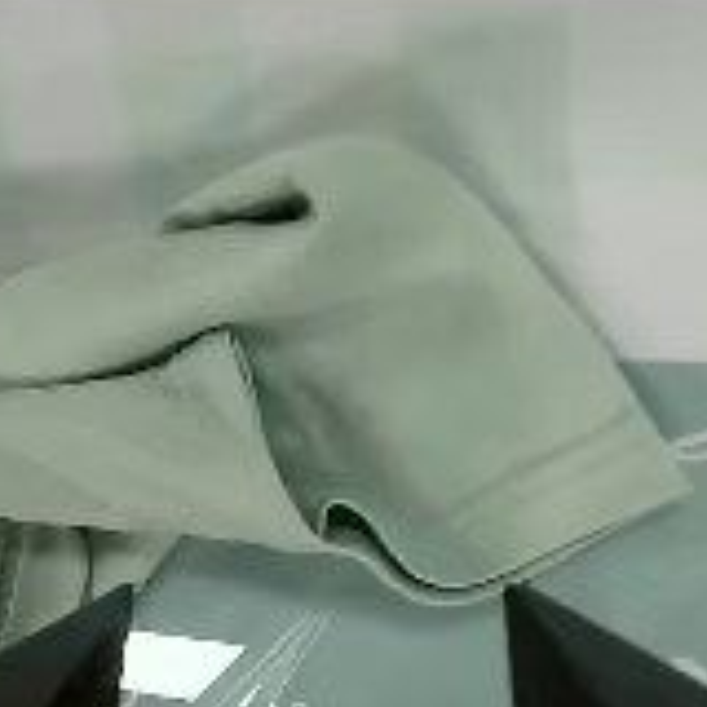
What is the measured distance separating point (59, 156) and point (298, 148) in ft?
0.257

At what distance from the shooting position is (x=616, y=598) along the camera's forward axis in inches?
10.50

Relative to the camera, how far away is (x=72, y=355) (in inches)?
12.22

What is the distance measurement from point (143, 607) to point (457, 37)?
0.206 m

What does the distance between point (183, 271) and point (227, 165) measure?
3.4 cm

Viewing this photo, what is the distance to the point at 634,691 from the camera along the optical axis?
14.5 cm

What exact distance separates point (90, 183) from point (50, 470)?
0.088 meters

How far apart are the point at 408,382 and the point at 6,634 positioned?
6.66 inches

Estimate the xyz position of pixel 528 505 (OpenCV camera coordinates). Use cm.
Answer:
(4.7, 4.1, 27.2)

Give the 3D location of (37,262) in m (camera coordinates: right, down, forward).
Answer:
(-0.098, -0.028, 0.314)

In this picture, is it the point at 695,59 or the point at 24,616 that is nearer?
the point at 695,59

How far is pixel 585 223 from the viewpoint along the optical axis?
248mm

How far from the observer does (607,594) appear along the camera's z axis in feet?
0.879

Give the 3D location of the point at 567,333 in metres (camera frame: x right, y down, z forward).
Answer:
(0.053, -0.005, 0.255)

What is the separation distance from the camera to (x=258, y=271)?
11.19 inches

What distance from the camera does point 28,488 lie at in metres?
0.313

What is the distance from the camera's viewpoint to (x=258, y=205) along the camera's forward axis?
279mm

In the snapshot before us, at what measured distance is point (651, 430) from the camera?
0.255 meters
